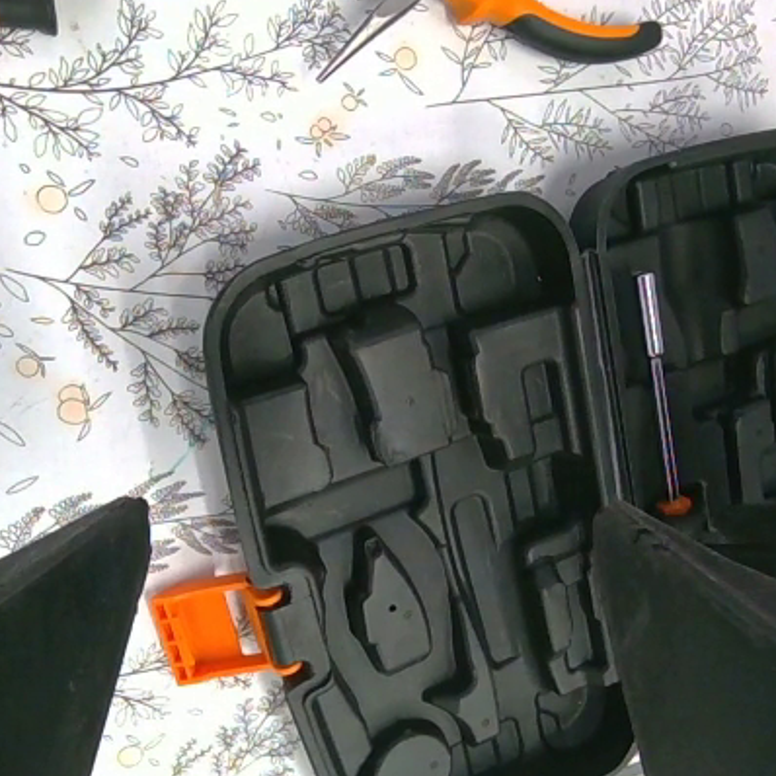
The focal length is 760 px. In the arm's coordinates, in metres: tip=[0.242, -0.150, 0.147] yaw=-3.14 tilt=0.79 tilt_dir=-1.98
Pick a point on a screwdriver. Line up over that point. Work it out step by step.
Screwdriver: pixel (679, 505)
Where the gripper would land: (249, 424)
Error right in the picture ~ 0.184 m
Error up in the picture ~ -0.046 m
Picture right, in the arm's axes = (cos(yaw), sin(yaw)) = (cos(-3.14), sin(-3.14)) = (-1.000, -0.002)
Picture up, in the arm's axes = (-sin(yaw), cos(yaw)) = (0.002, -1.000)
Move = error right * picture right + error up * picture up = 0.184 * (-1.000, -0.002) + (-0.046) * (0.002, -1.000) = (-0.184, 0.046) m
New position = tip + move = (0.242, -0.150) + (-0.184, 0.046) = (0.058, -0.104) m
Length of the move = sqrt((-0.184)**2 + 0.046**2) = 0.190 m
Lined up already (within 0.02 m)? 0.190 >= 0.02, so no
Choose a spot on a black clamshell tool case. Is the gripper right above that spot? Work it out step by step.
Black clamshell tool case: pixel (431, 383)
Where the gripper would land: (249, 424)
Error right in the picture ~ 0.067 m
Error up in the picture ~ 0.011 m
Picture right, in the arm's axes = (cos(yaw), sin(yaw)) = (cos(-3.14), sin(-3.14)) = (-1.000, -0.002)
Picture up, in the arm's axes = (-sin(yaw), cos(yaw)) = (0.002, -1.000)
Move = error right * picture right + error up * picture up = 0.067 * (-1.000, -0.002) + 0.011 * (0.002, -1.000) = (-0.067, -0.011) m
New position = tip + move = (0.242, -0.150) + (-0.067, -0.011) = (0.175, -0.161) m
Length of the move = sqrt((-0.067)**2 + (-0.011)**2) = 0.068 m
Lined up (within 0.02 m)? 0.068 >= 0.02, so no
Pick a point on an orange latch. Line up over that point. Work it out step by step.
Orange latch: pixel (194, 617)
Where the gripper would land: (249, 424)
Error right in the picture ~ -0.016 m
Error up in the picture ~ -0.074 m
Picture right, in the arm's axes = (cos(yaw), sin(yaw)) = (cos(-3.14), sin(-3.14)) = (-1.000, -0.002)
Picture up, in the arm's axes = (-sin(yaw), cos(yaw)) = (0.002, -1.000)
Move = error right * picture right + error up * picture up = -0.016 * (-1.000, -0.002) + (-0.074) * (0.002, -1.000) = (0.016, 0.074) m
New position = tip + move = (0.242, -0.150) + (0.016, 0.074) = (0.258, -0.076) m
Length of the move = sqrt(0.016**2 + 0.074**2) = 0.076 m
Lined up already (within 0.02 m)? 0.076 >= 0.02, so no
